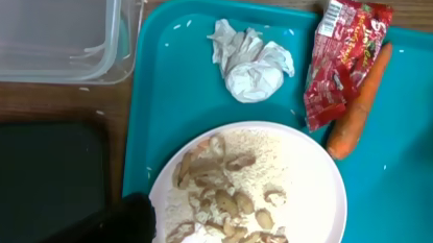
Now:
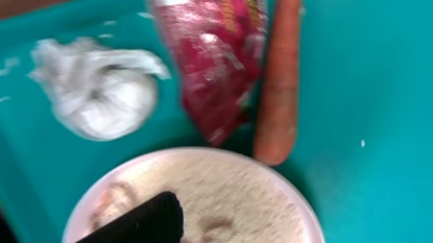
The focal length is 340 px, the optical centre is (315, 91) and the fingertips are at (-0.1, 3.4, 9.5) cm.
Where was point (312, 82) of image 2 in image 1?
[372, 114]
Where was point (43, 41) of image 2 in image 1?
[223, 19]
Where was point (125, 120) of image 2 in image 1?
[261, 92]
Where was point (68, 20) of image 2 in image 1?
[244, 13]
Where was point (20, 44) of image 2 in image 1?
[201, 14]
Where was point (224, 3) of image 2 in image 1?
[350, 47]
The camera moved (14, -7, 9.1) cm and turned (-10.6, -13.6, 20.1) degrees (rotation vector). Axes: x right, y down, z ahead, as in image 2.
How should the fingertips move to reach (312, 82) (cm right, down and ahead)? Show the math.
Same point in image 1: (372, 114)
Lens distortion: small
Corrected for the turn = (372, 114) rotated by (10.6, 13.6, -20.1) degrees = (453, 13)
Parallax in x = 453 - 312 = 141 px
Pixels from centre = 453 - 315 = 138 px
Depth = (focal length · move right - pixels from centre · move ahead) / parallax = (340 · 14 - 138 · 9.1) / 141 = (4760 - 1255.8) / 141 = 3504.2 / 141 = 24.9 cm
Right of the camera = (x - centre x) · depth / focal length = (312 - 315) · 24.9 / 340 = -0.2 cm
Down from the camera = (y - centre y) · depth / focal length = (82 - 91) · 24.9 / 340 = -0.7 cm
Offset = (right, down, depth) - fingertips = (-0.2, -0.7, 24.9) - (-0.1, 3.4, 9.5) = (-0.1, -4.1, 15.4) cm
If I closed now, would that point be between the fingertips? no
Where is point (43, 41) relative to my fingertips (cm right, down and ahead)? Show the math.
Same point in image 1: (223, 19)
Lens distortion: small
Corrected for the turn = (223, 19) rotated by (10.6, 13.6, -20.1) degrees = (272, -21)
Parallax in x = 272 - 43 = 229 px
Pixels from centre = 272 - 315 = -43 px
Depth = (focal length · move right - pixels from centre · move ahead) / parallax = (340 · 14 - (-43) · 9.1) / 229 = (4760 - (-391.3)) / 229 = 5151.3 / 229 = 22.5 cm
Right of the camera ≈ -18.3 cm
Down from the camera ≈ -3.4 cm
Offset = (right, down, depth) - fingertips = (-18.3, -3.4, 22.5) - (-0.1, 3.4, 9.5) = (-18.2, -6.8, 13.0) cm
If I closed now, would that point be between the fingertips? no
